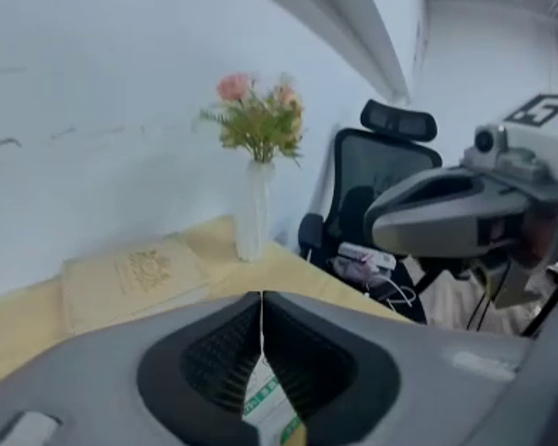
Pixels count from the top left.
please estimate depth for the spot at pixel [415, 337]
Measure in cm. Approximately 5.9 centimeters.
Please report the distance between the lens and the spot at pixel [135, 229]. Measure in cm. I'd say 38.8 centimeters.
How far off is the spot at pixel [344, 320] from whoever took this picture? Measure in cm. Roughly 7.6 centimeters.
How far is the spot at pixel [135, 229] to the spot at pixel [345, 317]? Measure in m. ~0.443 meters
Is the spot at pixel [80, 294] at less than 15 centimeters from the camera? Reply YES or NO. NO
